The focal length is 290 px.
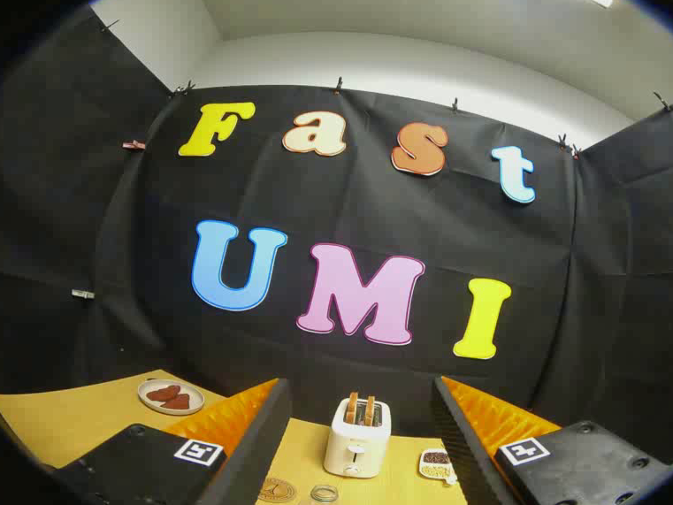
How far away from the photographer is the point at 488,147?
93.5cm

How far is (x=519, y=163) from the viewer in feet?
2.959

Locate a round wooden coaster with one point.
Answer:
(277,490)

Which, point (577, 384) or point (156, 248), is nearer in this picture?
point (577, 384)

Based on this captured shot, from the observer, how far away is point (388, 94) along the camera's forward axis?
41.71 inches

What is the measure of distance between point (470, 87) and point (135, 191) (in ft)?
5.183

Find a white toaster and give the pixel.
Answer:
(357, 439)

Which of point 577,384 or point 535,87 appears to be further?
point 535,87

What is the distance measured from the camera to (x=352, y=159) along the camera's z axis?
3.071 ft

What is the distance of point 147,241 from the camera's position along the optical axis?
936 mm

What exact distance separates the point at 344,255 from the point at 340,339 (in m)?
0.281

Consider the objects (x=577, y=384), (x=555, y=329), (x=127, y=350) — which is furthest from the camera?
(x=127, y=350)

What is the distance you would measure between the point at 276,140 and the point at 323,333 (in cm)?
78.7

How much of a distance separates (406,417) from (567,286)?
2.454ft

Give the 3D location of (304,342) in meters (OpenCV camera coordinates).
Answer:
(-0.097, 0.300, 0.805)

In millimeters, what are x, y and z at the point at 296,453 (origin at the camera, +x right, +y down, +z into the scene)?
(-108, 528, 511)

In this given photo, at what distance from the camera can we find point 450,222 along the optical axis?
0.864 metres

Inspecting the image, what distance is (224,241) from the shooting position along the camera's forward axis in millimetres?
901

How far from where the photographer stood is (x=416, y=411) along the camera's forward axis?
73.1 centimetres

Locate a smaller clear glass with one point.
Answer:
(325, 493)
